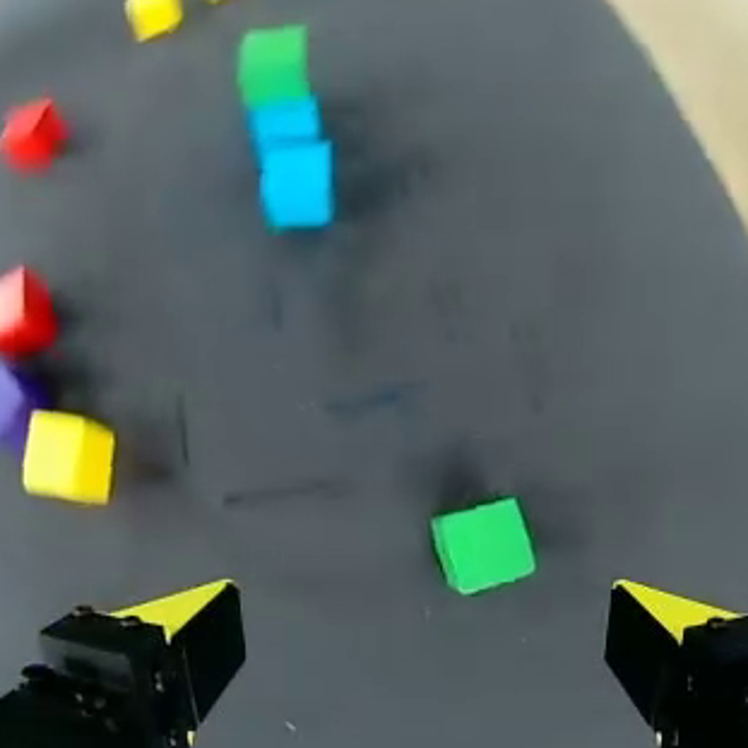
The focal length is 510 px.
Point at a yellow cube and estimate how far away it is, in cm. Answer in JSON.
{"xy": [68, 462], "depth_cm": 16.0}
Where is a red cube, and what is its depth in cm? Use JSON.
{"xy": [20, 325], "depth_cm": 17.0}
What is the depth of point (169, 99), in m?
0.238
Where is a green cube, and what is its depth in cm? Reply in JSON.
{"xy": [484, 549], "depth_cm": 17.9}
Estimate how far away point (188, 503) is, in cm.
19.5
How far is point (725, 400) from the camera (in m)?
0.243
